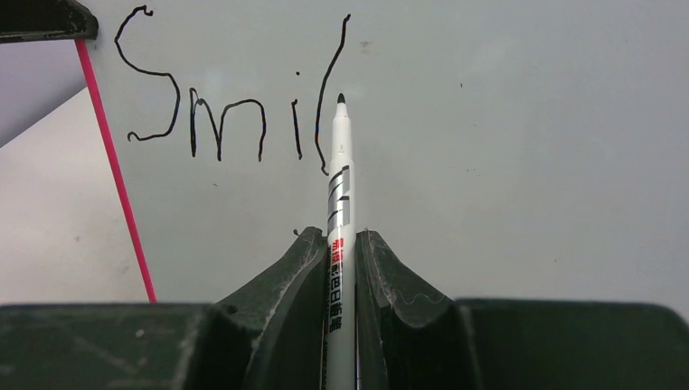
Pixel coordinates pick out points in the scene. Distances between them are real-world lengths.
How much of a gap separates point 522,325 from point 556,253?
0.216 meters

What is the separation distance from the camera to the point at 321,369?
0.109m

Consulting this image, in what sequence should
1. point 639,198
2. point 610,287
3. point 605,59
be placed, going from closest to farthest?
1. point 605,59
2. point 639,198
3. point 610,287

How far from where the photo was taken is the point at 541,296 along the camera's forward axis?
233 mm

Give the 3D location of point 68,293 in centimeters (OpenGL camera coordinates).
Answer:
(-27.4, -9.8, -38.9)

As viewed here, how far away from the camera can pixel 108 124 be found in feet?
0.737

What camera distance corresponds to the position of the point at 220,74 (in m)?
0.201

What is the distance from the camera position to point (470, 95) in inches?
7.33

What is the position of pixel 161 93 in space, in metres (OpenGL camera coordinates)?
(-0.099, 0.055, -0.211)

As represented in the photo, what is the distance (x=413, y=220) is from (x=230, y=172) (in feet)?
0.357

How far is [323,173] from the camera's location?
0.219m

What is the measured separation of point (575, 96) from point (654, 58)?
0.034 meters

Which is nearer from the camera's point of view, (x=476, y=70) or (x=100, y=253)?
(x=476, y=70)

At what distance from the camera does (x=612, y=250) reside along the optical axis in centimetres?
21.2

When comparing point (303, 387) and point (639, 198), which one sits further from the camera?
point (639, 198)

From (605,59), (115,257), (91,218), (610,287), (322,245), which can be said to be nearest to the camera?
(322,245)

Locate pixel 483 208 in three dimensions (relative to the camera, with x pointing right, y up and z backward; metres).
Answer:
(0.076, -0.008, -0.213)

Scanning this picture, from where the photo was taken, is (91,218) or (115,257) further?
(91,218)

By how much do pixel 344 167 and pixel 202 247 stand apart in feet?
0.505

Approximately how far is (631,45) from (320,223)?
17.5cm

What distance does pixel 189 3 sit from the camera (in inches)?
7.37

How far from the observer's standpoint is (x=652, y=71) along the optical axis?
6.67 inches

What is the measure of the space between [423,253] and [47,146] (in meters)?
0.535
